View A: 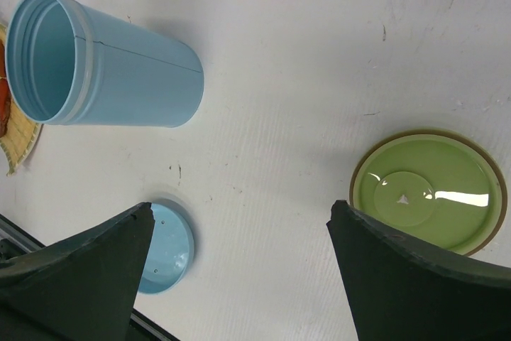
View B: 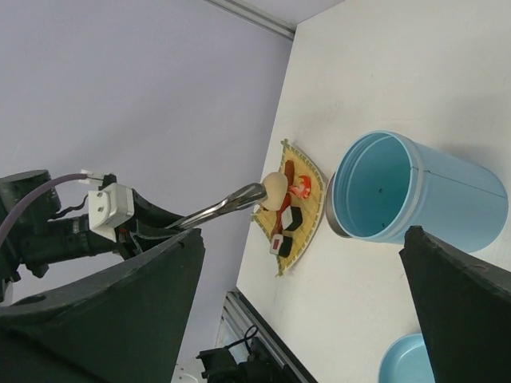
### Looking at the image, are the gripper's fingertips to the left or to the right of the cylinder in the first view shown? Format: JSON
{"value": "right"}

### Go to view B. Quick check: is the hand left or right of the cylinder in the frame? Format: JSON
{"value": "left"}

